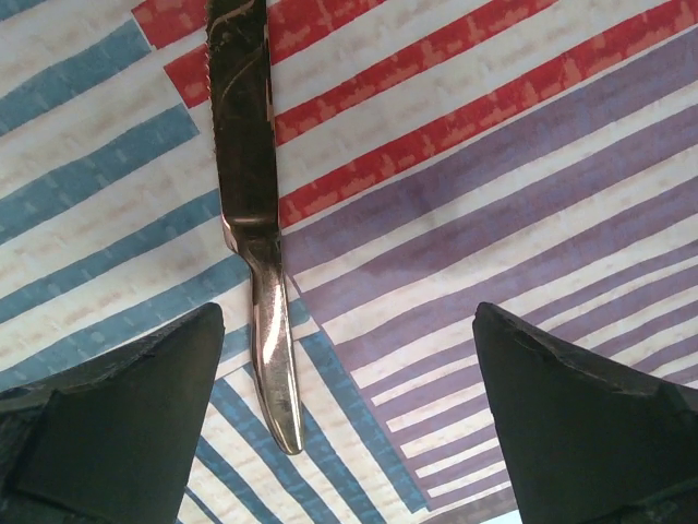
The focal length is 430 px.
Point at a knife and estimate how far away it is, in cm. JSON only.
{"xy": [236, 27], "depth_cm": 12.2}
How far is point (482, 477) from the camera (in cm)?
21.8
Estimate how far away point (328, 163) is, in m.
0.143
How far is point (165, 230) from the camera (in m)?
0.147
